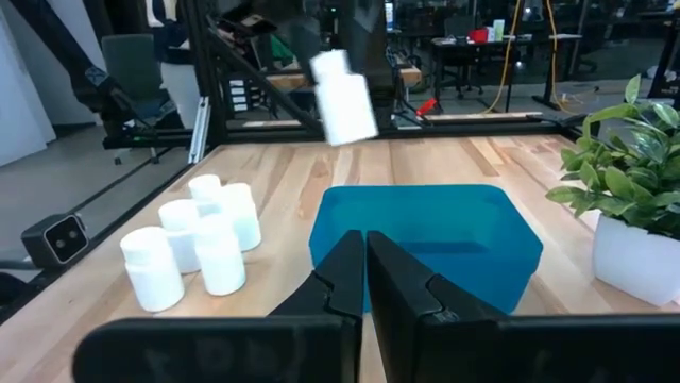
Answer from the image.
Query: What two moves in the plane perpendicular to the gripper's axis would put the TCP in line with the bottle at x=152, y=269? Give it in centimeters. Count right and down as positive.
Result: (-17.5, +11.8)
Query: Estimate the sideways and vertical offset of the white pot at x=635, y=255 from the gripper's line of sight. Give it in centimeters. Use signs: + is right and down.
Result: (+23.5, +9.5)
Query: Which way is the plant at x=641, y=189 from the gripper, left or right?
Result: right
Query: How far ahead of the fingertips is the bottle at x=152, y=269, measured along the gripper's pointing direction? Give it in centimeters.
Result: 16.6
Query: Along the gripper's pointing direction, would the plant lie beyond a 6.9 cm advance?
Result: yes
